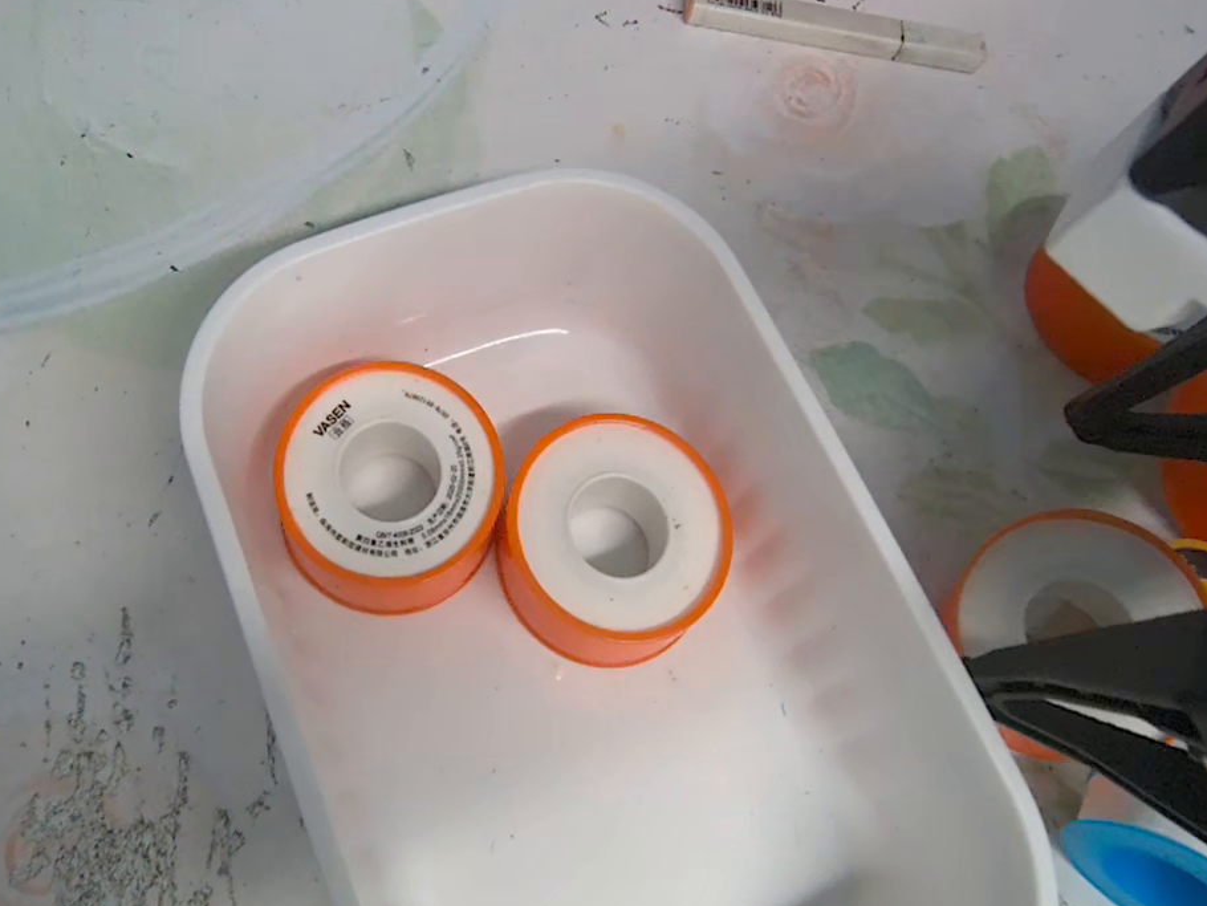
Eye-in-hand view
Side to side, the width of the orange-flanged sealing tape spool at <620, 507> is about 0.073 m.
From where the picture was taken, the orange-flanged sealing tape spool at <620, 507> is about 0.286 m away.
